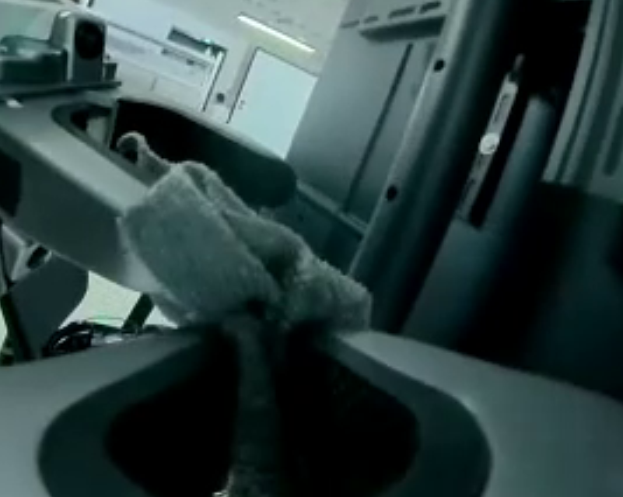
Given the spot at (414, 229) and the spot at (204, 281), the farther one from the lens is the spot at (414, 229).
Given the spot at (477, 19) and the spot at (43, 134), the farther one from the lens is the spot at (477, 19).
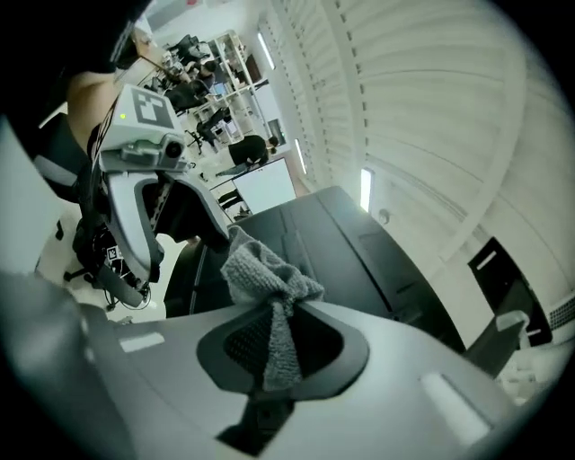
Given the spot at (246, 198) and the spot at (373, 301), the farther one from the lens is the spot at (246, 198).
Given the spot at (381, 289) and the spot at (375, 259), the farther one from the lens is the spot at (375, 259).
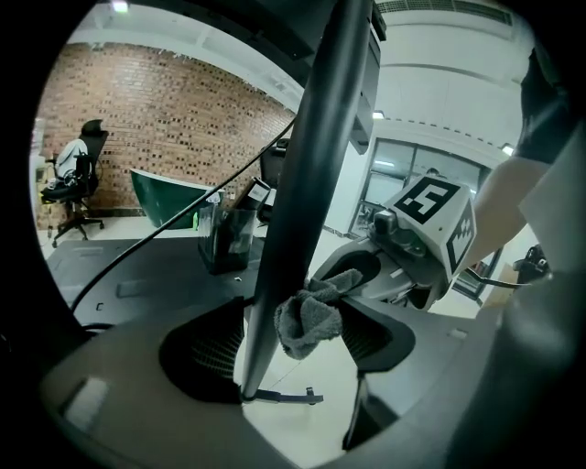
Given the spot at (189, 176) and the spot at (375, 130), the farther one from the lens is the spot at (375, 130).
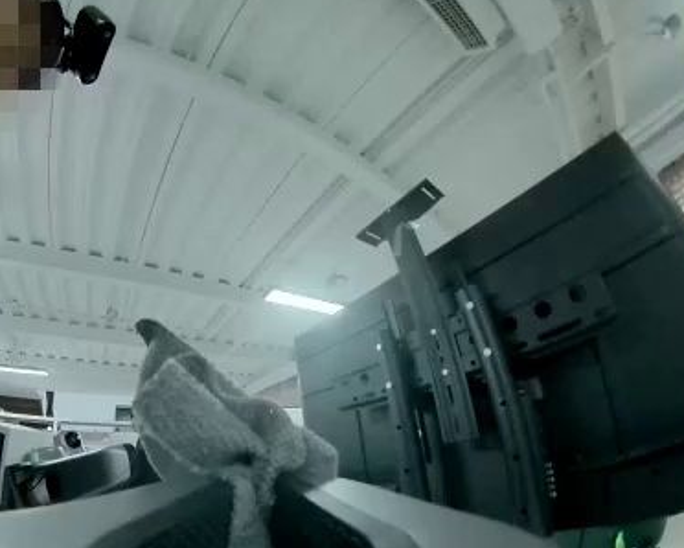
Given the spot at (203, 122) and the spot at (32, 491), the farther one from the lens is the spot at (203, 122).
